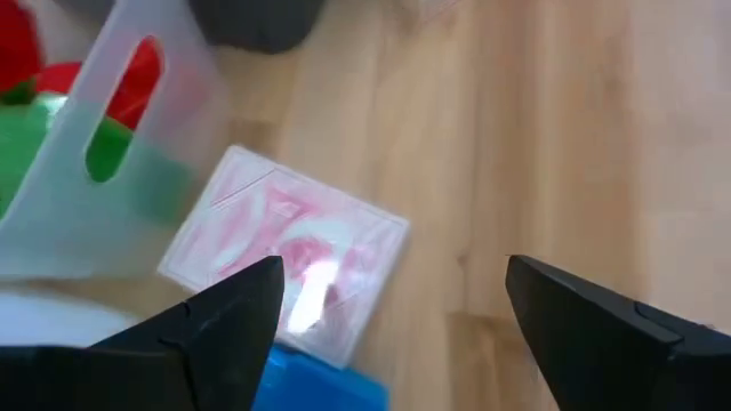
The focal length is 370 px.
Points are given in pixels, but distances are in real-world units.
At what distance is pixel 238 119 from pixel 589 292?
0.181m

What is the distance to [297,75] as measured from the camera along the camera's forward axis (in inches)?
8.04

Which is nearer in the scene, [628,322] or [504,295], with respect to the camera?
[628,322]

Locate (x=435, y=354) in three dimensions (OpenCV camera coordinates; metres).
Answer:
(0.029, 0.062, 0.159)

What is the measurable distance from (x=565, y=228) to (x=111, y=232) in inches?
7.79

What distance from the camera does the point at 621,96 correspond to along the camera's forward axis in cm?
18.6

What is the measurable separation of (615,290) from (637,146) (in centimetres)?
7.2

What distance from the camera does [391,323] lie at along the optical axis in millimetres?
163

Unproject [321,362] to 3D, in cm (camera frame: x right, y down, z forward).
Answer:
(-1.8, 6.0, 14.3)

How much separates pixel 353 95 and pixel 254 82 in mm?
57

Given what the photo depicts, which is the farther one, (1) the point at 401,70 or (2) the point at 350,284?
(1) the point at 401,70

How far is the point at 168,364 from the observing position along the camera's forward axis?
0.054 m

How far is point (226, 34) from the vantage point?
0.201 metres

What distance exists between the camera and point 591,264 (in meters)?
0.164

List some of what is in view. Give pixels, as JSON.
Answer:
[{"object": "pink-white card", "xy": [289, 260]}]

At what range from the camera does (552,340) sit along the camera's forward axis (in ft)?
0.283

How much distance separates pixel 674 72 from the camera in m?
0.188
